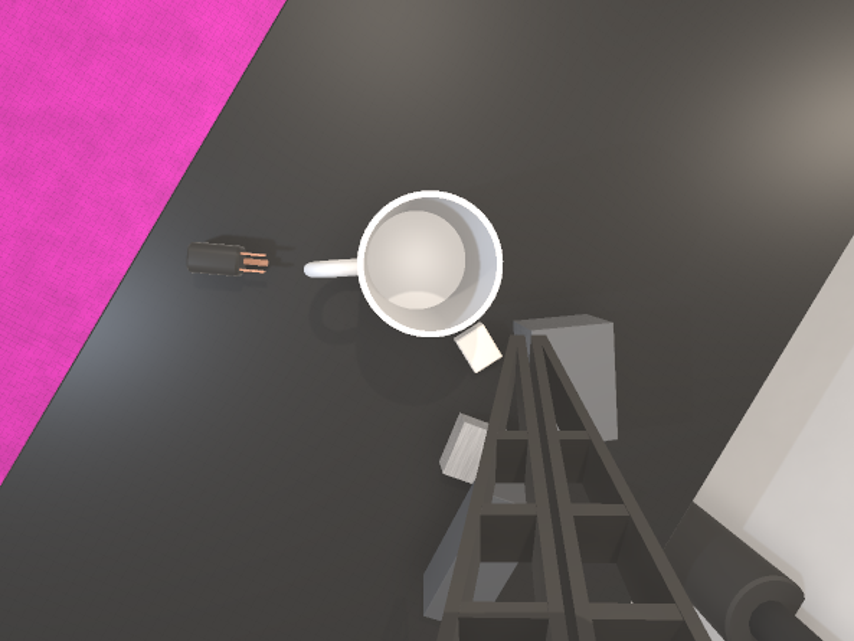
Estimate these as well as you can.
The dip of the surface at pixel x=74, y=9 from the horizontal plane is 0 deg.
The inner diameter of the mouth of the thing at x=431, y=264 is 8.5 centimeters.
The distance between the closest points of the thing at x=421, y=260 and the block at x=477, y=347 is 2.9 centimeters.
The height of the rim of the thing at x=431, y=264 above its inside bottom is 11.5 centimeters.
